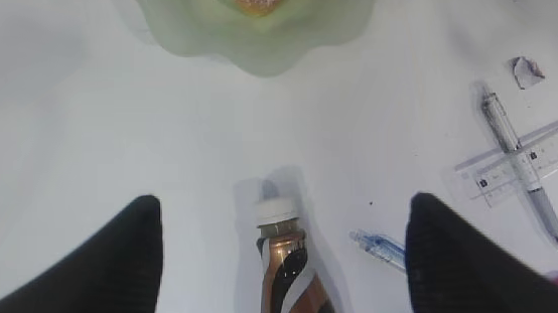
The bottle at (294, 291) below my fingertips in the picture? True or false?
True.

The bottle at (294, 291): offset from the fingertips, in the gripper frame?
Right: 1.0 cm, down: 17.6 cm, forward: 17.4 cm.

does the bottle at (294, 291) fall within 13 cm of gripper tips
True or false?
False.

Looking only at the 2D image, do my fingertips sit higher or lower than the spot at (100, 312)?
Higher.

